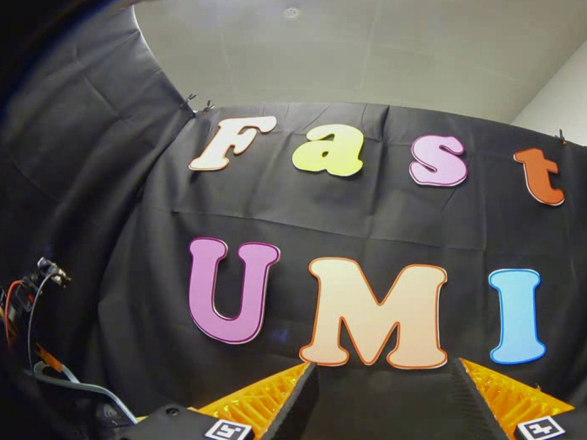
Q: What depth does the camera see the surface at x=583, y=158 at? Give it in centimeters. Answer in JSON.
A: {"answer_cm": 62.9}
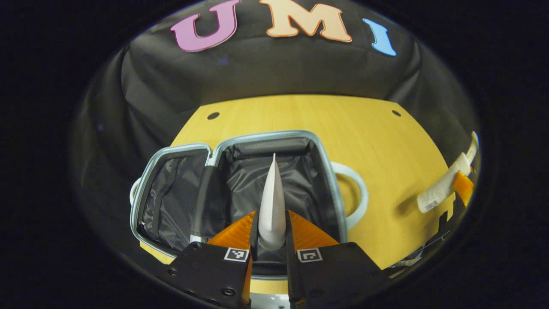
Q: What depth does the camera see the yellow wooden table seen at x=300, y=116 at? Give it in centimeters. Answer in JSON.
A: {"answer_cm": 46.1}
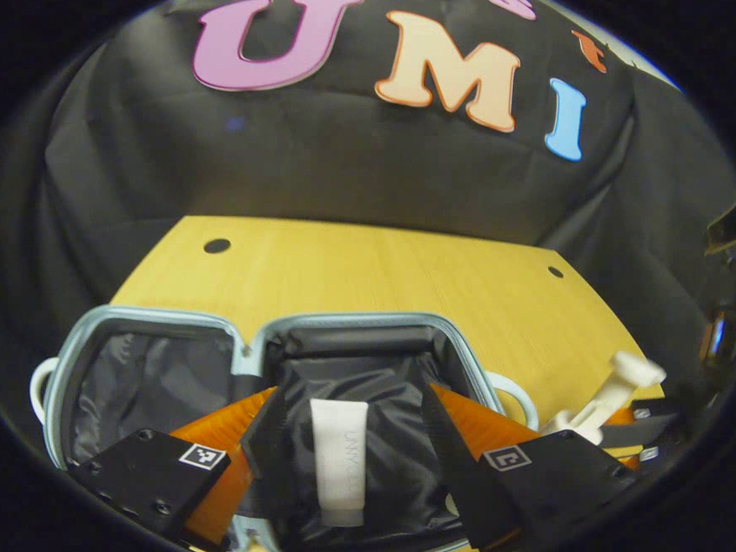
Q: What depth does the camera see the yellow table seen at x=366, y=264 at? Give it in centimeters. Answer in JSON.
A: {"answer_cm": 49.7}
